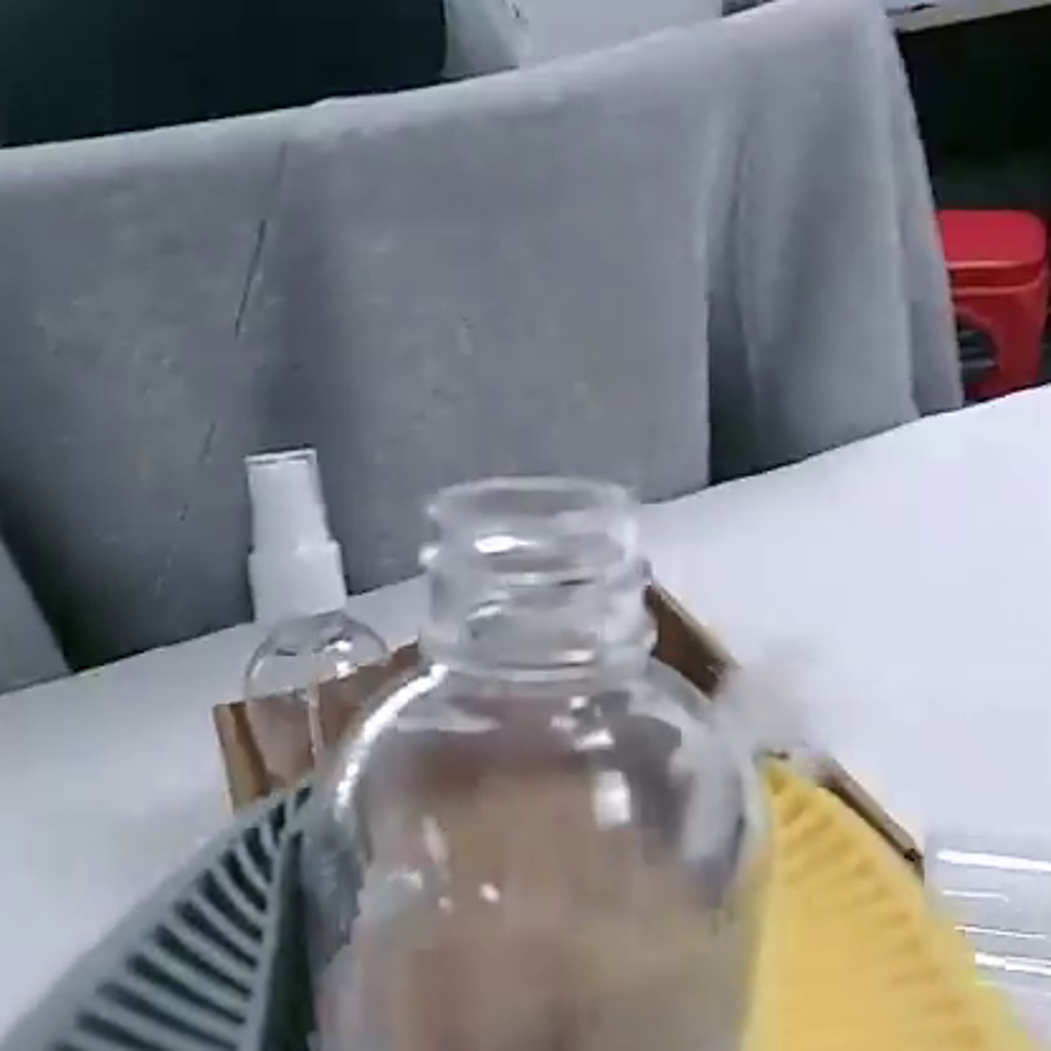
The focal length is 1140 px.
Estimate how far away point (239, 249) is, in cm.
42.9
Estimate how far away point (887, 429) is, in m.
0.56
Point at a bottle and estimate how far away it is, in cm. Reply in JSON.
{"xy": [538, 831], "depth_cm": 9.5}
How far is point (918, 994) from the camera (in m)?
0.09
